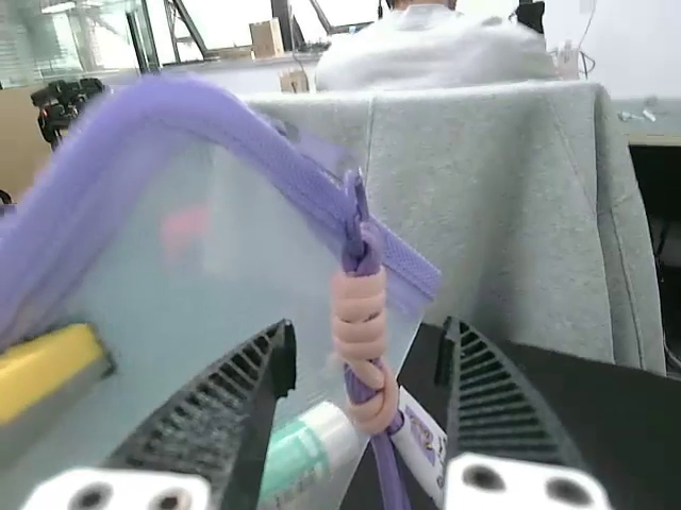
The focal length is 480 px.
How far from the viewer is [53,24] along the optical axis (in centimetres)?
284.6

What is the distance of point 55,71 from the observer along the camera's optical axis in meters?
2.864

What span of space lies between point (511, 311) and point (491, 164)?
186 millimetres

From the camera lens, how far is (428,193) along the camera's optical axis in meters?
0.575

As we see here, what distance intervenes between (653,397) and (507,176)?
275 millimetres

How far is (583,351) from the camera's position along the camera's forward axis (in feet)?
1.832

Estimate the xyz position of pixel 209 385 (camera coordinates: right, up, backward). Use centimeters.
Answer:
(-2.6, -2.8, -10.0)

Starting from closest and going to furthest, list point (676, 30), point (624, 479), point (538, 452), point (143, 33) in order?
point (538, 452)
point (624, 479)
point (676, 30)
point (143, 33)

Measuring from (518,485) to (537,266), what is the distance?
54.8 centimetres

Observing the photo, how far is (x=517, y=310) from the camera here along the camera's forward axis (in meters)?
0.597

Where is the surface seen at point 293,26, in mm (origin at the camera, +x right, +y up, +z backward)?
(-205, 1120, -2419)

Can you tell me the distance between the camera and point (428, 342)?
0.450m

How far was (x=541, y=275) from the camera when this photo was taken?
0.579 m

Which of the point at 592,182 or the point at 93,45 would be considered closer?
the point at 592,182

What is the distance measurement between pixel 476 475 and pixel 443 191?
0.515 m

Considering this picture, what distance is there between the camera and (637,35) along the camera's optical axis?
1781mm

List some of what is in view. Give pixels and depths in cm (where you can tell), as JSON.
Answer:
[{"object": "white stick", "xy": [419, 437]}, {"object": "grey cloth-covered block", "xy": [500, 201], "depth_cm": 56.4}, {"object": "green-and-white tube", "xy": [309, 445]}, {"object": "pouch wall", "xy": [190, 267]}]

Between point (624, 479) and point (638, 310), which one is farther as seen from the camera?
point (638, 310)
